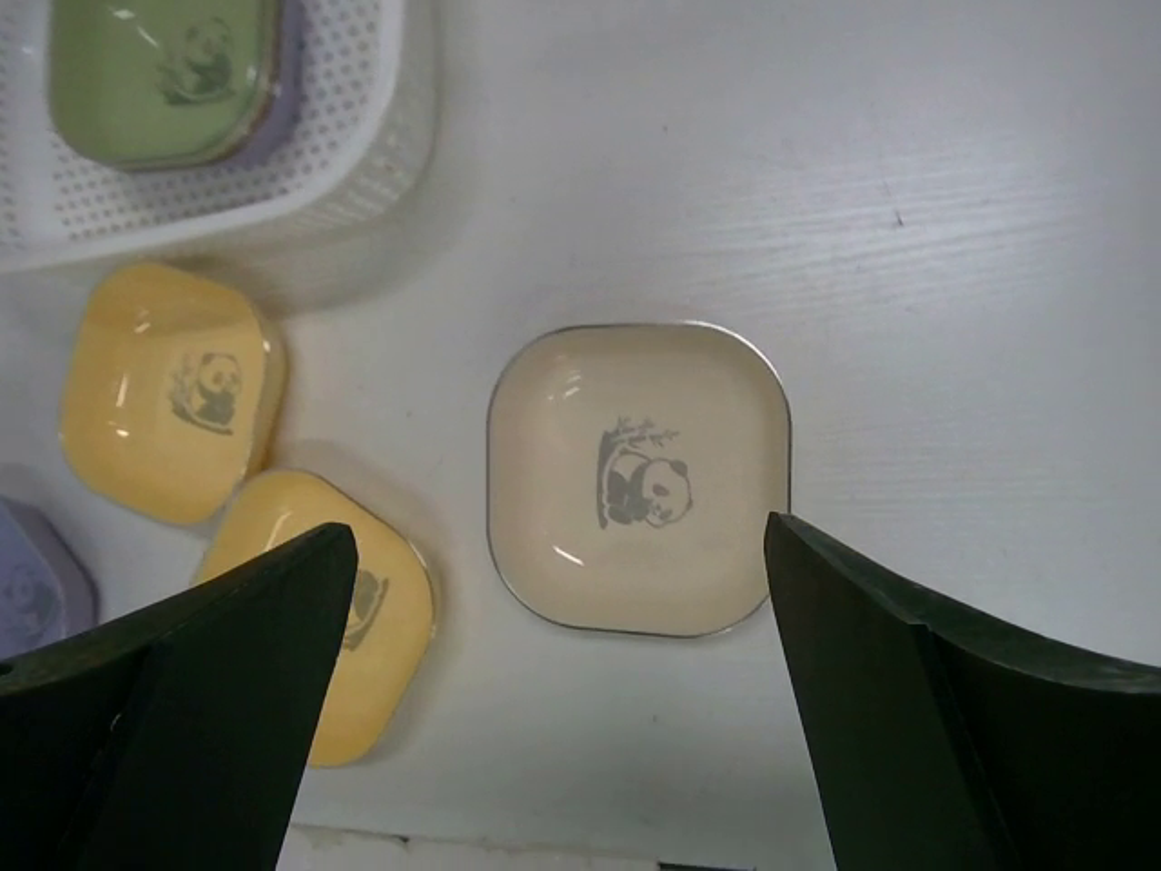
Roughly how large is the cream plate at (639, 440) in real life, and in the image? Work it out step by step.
Physical size ≈ 15.4 cm
Edges: (639, 325), (639, 632)
Size in the image = 632 - 325 = 307 px
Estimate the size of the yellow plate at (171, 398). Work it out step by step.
Physical size ≈ 14.1 cm
Edges: (136, 510), (205, 279)
Size in the image = √((205 - 136)² + (510 - 279)²) = 241 px
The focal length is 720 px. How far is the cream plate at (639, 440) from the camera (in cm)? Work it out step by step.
Distance from the camera = focal length · physical size / size in the image = 720 · 15.4 / 307 = 36.1 cm
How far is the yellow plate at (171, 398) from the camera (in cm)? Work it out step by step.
Distance from the camera = focal length · physical size / size in the image = 720 · 14.1 / 241 = 42.1 cm
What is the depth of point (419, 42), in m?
0.366
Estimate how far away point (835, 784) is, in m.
0.110
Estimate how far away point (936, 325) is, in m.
0.325
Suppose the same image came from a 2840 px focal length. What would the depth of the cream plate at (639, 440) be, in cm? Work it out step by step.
Distance from the camera = focal length · physical size / size in the image = 2840 · 15.4 / 307 = 142.5 cm
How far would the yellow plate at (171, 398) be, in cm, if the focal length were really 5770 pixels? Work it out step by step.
Distance from the camera = focal length · physical size / size in the image = 5770 · 14.1 / 241 = 337.6 cm
